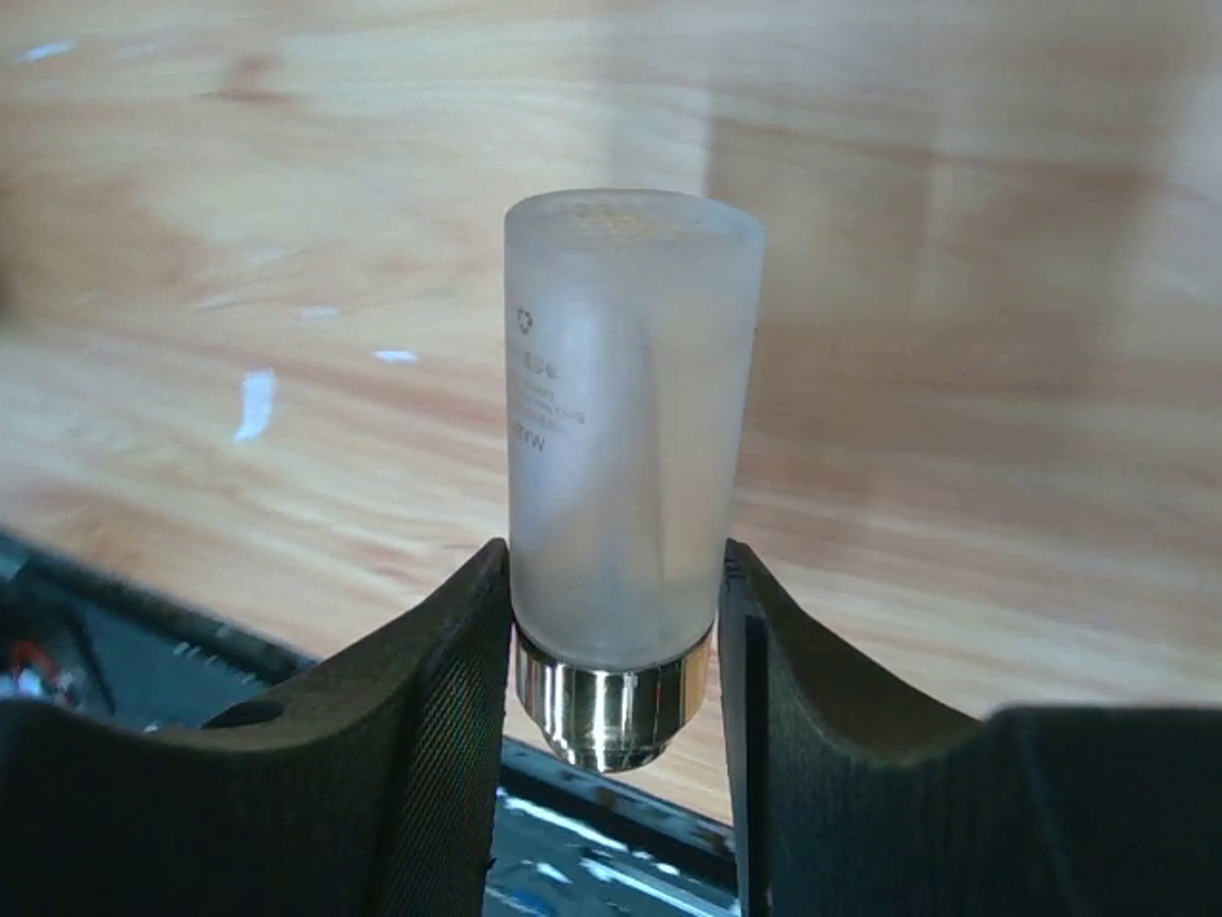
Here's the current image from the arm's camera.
- the tube width, estimated: 3.2 cm
- estimated depth of the tube: 9.9 cm
- est. length of the tube: 9.0 cm
